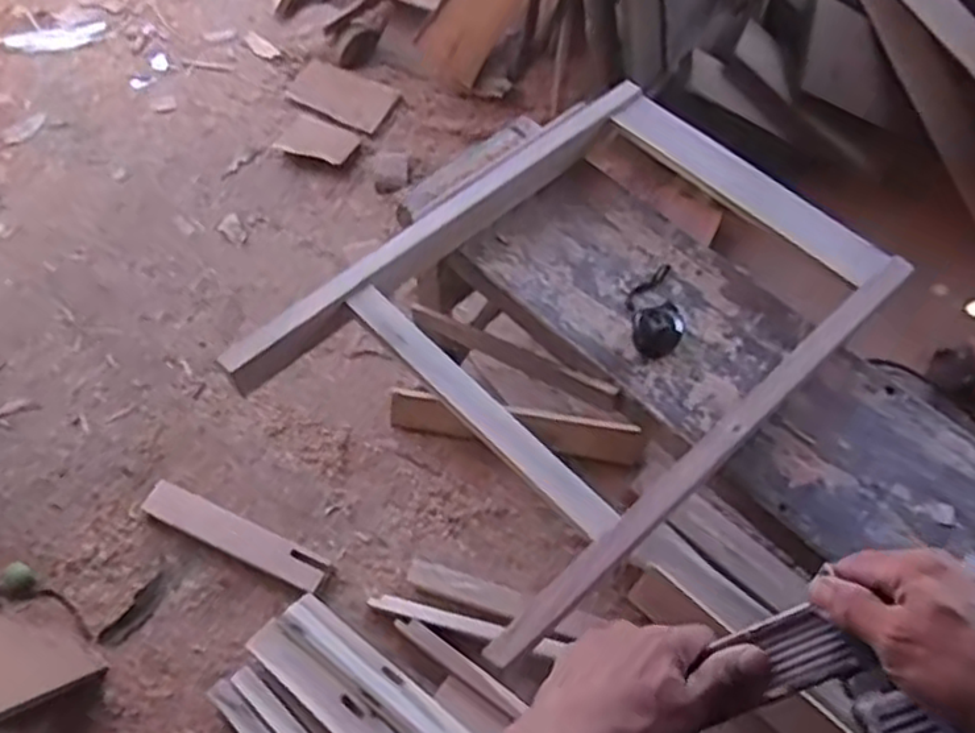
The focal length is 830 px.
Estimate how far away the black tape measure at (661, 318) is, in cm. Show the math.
Edges: (644, 280), (664, 357)
True span ≈ 10.2 cm
Apparent span = √((664 − 644)² + (357 − 280)²) = 80 px
Depth = focal length × true span / apparent span = 830 × 10.2 / 80 = 105.8 cm
